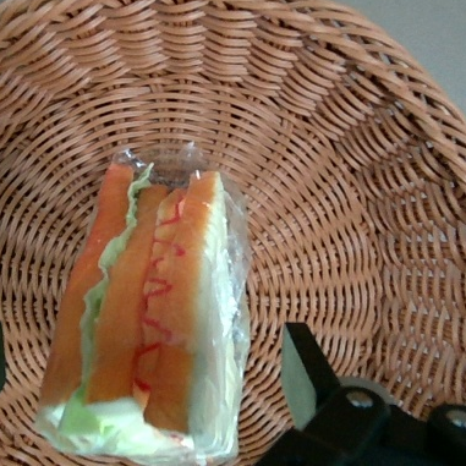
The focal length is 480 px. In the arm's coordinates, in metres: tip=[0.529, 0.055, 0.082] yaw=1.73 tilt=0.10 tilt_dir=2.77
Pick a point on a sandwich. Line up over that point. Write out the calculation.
Sandwich: at (155, 306)
Spot straight below the gripper: (146, 330)
Error right in the picture ≈ 0.003 m
Error up in the picture ≈ 0.017 m
Picture right, in the arm's axes = (cos(yaw), sin(yaw)) = (cos(1.73), sin(1.73)) = (-0.159, 0.987)
Picture up, in the arm's axes = (-sin(yaw), cos(yaw)) = (-0.987, -0.159)
Move = error right × picture right + error up × picture up = 0.003 × (-0.159, 0.987) + 0.017 × (-0.987, -0.159) = (-0.017, 0.000) m
Target = tip + move = (0.529, 0.055) + (-0.017, 0.000) = (0.512, 0.055) m
Distance to move = √((-0.017)² + 0.000²) = 0.017 m
Lined up already (within 0.02 m)? 0.017 < 0.02, so yes
